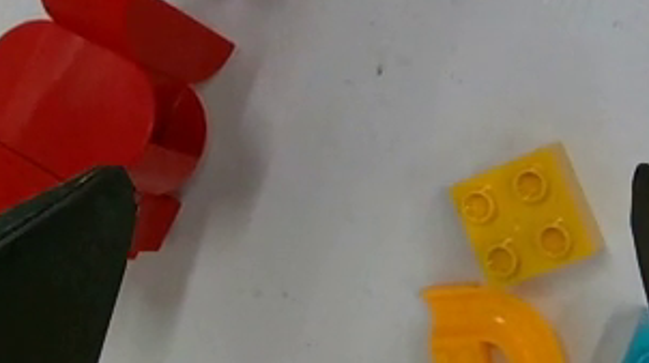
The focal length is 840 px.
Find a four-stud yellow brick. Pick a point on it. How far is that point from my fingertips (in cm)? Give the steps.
Where the fingertips would meet: at (374, 183), depth ≈ 14.9 cm
Four-stud yellow brick: at (527, 220), depth ≈ 22.9 cm
Forward = object depth - fingertip depth = 22.9 - 14.9 = 8.0 cm
Right of the fingertips ≈ 3.8 cm
Down from the fingertips ≈ 1.9 cm
Total distance = sqrt(forward^2 + right^2 + down^2) = sqrt(8.0^2 + 3.8^2 + 1.9^2) = 9.1 cm
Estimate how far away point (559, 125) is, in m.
0.24
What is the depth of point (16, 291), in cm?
10.9
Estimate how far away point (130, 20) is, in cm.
22.7
